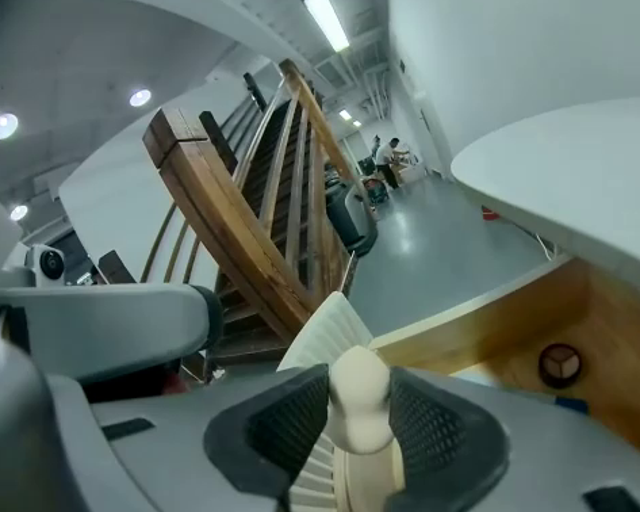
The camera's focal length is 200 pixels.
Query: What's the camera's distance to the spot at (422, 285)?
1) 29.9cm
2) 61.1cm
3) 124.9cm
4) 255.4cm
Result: 3
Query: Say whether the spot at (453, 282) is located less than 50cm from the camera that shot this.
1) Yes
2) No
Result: 2
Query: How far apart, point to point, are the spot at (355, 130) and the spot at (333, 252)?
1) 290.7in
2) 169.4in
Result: 2
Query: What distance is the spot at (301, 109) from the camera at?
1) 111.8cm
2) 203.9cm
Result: 2
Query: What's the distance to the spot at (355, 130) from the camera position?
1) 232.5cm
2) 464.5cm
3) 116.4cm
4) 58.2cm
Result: 2
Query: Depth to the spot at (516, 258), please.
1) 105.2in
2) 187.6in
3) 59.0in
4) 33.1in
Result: 4
